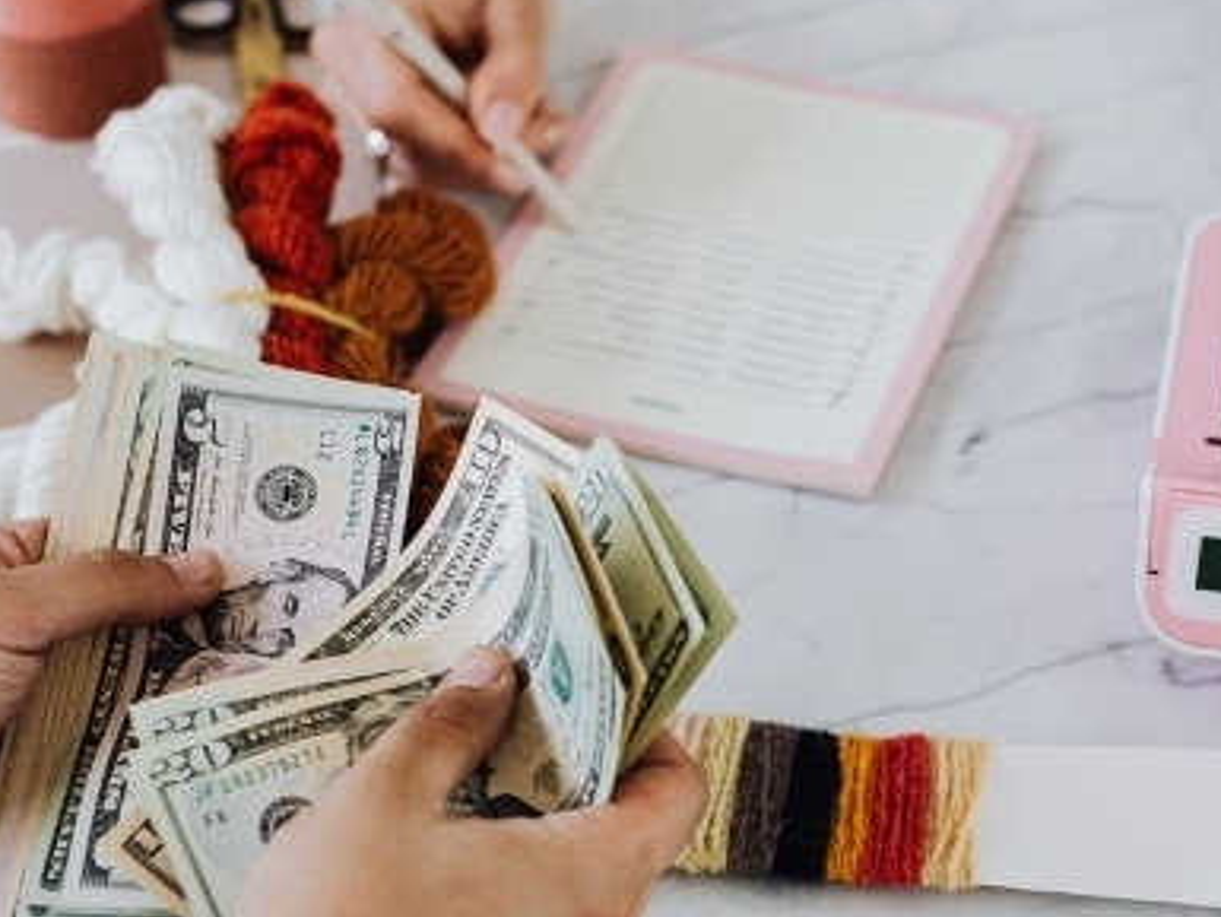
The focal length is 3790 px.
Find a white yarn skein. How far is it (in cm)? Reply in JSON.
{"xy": [115, 283], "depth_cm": 111.8}
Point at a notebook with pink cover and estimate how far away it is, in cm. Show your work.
Location: (740, 271)
Edges: (417, 379), (1032, 150)
Apparent size = sqrt((1032 - 417)**2 + (379 - 150)**2) = 656 px
Actual size ~ 20.3 cm
Distance from the camera = focal length * actual size / apparent size = 3790 * 20.3 / 656 = 117.3 cm
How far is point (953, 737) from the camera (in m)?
1.031
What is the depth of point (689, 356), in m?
1.141
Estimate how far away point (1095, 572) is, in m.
1.083
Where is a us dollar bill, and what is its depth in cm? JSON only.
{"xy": [280, 585], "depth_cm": 98.7}
